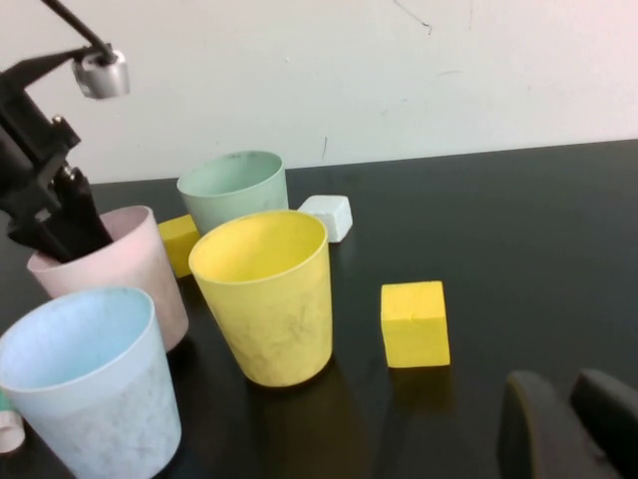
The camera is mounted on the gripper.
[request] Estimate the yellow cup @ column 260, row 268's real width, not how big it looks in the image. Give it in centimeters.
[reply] Approx. 6.8 cm.
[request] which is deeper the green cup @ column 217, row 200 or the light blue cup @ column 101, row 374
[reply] The green cup.
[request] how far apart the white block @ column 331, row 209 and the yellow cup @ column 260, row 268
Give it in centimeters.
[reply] Approx. 13.6 cm.
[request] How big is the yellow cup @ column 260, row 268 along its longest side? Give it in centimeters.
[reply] Approx. 10.3 cm.
